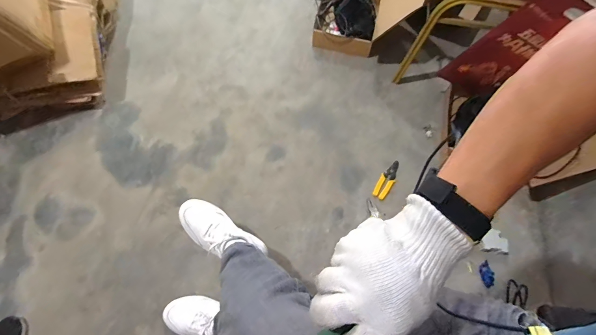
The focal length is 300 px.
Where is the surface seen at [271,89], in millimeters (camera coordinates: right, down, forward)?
(-114, -336, 1304)

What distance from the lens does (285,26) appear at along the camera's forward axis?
4.524ft

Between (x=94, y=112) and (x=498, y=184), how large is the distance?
1366mm

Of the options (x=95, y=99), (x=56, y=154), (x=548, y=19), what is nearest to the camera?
(x=548, y=19)

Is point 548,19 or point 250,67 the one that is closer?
point 548,19

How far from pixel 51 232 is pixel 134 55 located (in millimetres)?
720

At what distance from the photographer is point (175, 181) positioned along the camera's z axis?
104.6 centimetres

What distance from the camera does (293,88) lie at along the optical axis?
4.411 ft

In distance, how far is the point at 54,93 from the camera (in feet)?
3.75

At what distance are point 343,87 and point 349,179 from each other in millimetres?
462

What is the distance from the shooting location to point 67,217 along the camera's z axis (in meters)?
1.00

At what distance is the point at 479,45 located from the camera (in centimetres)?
103.9

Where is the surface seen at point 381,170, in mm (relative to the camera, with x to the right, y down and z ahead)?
(308, 11, 1119)

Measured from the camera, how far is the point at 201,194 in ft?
3.33

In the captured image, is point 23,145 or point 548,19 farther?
point 23,145

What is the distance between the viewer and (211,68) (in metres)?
1.16

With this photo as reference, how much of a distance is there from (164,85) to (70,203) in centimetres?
55.7

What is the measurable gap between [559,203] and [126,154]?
1.40 meters

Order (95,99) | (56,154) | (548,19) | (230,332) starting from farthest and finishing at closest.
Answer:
(95,99) > (56,154) > (548,19) > (230,332)

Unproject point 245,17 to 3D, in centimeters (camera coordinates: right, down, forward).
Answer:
(-24.2, -69.2, 140.4)

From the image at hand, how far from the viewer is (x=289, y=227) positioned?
985mm

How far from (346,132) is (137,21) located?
43.19 inches

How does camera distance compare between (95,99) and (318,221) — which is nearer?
(318,221)
